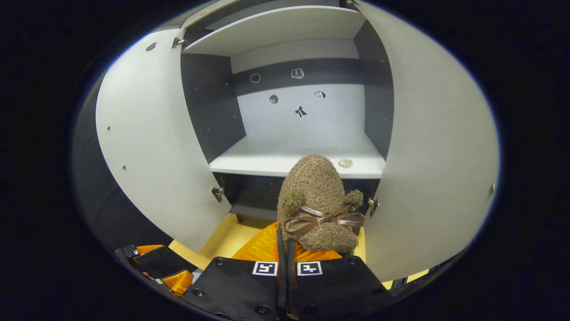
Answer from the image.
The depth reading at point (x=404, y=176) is 6.6 inches.
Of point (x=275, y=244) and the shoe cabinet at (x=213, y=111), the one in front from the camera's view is point (x=275, y=244).
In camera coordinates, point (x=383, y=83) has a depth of 8.7 inches.
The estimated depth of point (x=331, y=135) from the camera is 19.7 inches.
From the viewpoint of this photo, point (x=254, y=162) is 14.7 inches away.
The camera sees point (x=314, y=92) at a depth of 17.5 inches.
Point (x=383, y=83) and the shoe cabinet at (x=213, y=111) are 19.7 inches apart.
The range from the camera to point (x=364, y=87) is 14.5 inches.
